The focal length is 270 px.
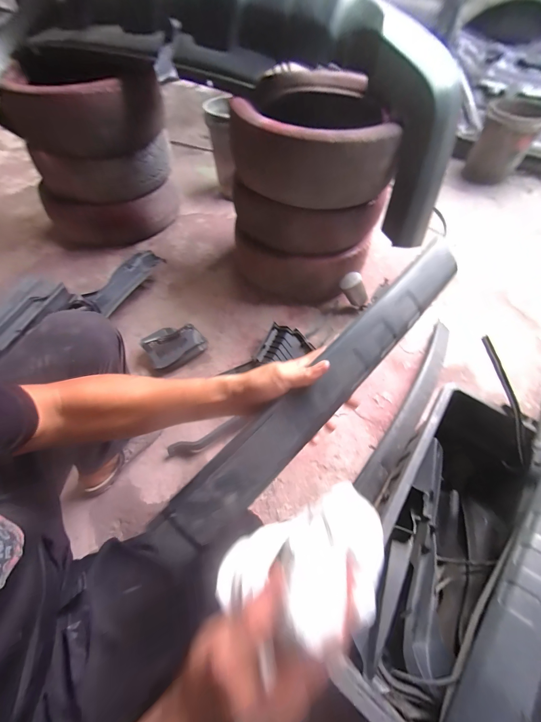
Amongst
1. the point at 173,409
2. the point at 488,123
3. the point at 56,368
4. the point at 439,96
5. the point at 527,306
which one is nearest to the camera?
the point at 173,409

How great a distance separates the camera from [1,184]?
1.617 m

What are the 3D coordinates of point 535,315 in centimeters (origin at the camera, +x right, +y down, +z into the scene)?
(102.1, -17.4, 103.7)

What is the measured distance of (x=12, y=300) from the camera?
3.206 feet

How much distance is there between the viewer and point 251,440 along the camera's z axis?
32.7cm

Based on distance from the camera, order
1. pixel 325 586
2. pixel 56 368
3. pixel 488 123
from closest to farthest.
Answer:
pixel 325 586, pixel 56 368, pixel 488 123

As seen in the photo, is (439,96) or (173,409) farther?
(439,96)

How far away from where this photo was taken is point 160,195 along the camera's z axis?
1.238 meters

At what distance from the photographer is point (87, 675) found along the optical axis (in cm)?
31.7

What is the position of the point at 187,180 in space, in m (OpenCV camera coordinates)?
(-0.492, -1.074, 1.601)

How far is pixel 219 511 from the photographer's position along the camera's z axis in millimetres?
307

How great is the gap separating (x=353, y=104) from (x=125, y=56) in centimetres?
74.8

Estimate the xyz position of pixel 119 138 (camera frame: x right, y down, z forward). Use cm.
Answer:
(-54.5, -80.2, 96.8)

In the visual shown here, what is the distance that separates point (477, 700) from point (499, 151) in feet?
7.092

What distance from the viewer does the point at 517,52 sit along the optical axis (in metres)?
1.503

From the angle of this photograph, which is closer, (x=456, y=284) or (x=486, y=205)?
(x=456, y=284)

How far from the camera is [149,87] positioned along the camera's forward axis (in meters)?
0.893

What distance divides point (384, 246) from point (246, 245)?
65.6 cm

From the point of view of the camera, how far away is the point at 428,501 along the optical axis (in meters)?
0.576

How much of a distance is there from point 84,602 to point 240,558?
0.288 metres

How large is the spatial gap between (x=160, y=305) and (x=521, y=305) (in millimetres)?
1435

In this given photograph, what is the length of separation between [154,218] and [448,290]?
1.290 m
